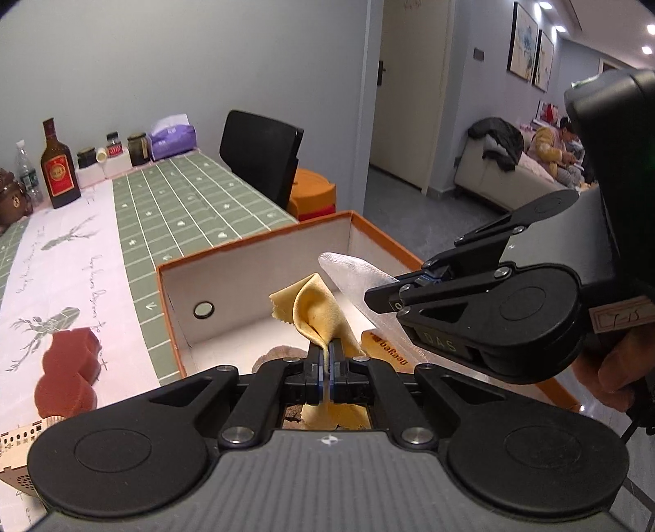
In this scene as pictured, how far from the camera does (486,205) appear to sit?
2360 millimetres

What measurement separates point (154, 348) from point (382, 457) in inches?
13.07

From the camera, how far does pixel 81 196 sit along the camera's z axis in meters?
0.63

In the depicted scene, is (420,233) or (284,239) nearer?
(284,239)

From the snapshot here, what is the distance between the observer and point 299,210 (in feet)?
3.30

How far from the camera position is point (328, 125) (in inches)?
49.62

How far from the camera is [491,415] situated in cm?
6.1

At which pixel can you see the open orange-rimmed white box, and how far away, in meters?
[254, 278], 0.310 meters

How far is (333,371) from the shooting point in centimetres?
11.0

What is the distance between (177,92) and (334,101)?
0.69 metres

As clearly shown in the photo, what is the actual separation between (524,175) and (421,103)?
3.212 ft

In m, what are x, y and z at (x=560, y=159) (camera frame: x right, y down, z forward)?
(2.158, -1.067, 2.104)

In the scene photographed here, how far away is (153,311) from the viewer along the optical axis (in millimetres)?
347

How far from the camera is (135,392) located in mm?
256

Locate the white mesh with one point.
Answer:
(352, 272)

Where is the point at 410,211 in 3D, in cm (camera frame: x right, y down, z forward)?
(60.2, -45.8, 218.8)

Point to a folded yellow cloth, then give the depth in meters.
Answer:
(317, 313), 0.150 meters

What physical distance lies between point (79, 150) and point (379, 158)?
8.185 ft

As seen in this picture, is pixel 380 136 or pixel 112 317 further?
pixel 380 136

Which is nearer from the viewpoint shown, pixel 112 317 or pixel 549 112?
pixel 112 317
